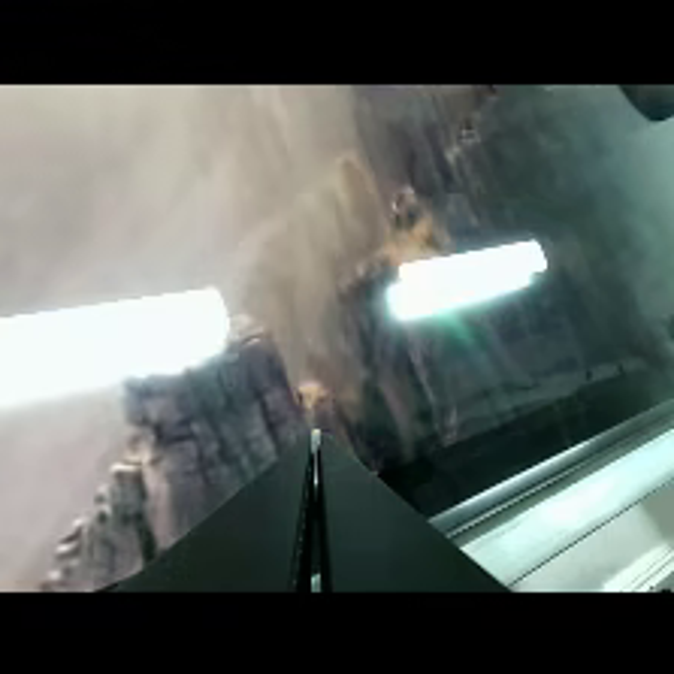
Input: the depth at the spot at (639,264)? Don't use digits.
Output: seventy-six centimetres
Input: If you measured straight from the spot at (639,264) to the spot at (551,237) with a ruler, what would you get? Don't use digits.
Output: fourteen centimetres
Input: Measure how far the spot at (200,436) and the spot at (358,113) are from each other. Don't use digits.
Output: twenty-nine centimetres
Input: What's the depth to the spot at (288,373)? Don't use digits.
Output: forty-six centimetres
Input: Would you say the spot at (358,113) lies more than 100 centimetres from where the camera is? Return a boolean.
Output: false
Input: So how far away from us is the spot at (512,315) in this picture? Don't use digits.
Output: sixty-one centimetres
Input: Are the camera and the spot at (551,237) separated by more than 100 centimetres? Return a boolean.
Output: false
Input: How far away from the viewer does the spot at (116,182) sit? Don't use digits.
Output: forty-two centimetres
